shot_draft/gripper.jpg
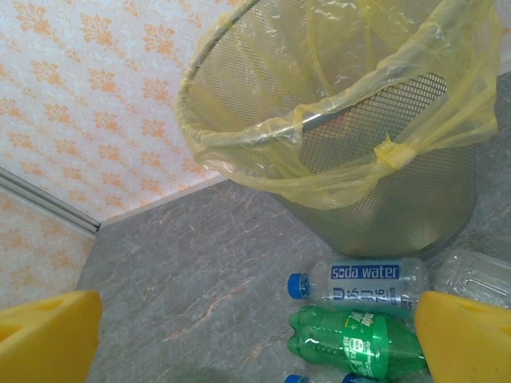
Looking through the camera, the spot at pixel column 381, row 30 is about 13 inches away.
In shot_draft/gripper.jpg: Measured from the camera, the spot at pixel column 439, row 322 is 3 inches away.
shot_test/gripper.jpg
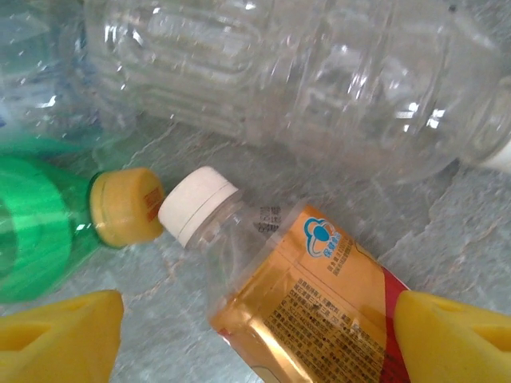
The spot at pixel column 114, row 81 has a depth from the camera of 4 inches.
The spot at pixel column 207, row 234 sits 4 inches from the camera.
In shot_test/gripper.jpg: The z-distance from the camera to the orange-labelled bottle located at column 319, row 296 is 4 inches.
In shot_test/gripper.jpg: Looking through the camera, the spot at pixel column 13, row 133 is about 4 inches away.
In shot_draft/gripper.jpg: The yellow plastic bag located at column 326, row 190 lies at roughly 8 inches from the camera.
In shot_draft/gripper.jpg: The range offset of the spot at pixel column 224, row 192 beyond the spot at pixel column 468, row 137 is 18 inches.
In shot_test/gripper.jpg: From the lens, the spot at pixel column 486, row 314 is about 3 inches away.
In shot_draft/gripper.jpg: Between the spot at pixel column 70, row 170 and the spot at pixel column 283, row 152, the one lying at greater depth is the spot at pixel column 70, row 170.
